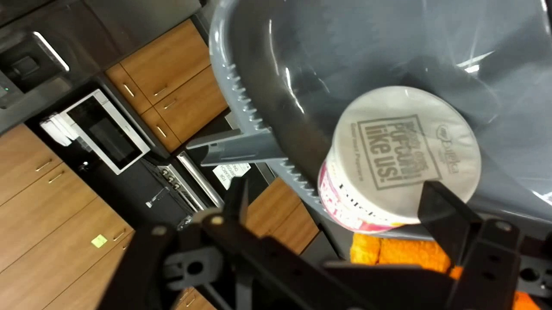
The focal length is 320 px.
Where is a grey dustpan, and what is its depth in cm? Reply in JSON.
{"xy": [366, 48], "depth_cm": 21.8}
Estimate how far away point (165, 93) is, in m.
1.929
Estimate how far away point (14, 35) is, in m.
1.440
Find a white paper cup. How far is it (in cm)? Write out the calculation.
Position in the image: (409, 142)
Opposite edges: (380, 88), (411, 224)
Apparent size = √((411 − 380)² + (224 − 88)²) = 139 px
Actual size ≈ 8.2 cm
Distance from the camera = focal length × actual size ÷ apparent size = 320 × 8.2 ÷ 139 = 18.9 cm
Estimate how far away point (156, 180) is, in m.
2.220
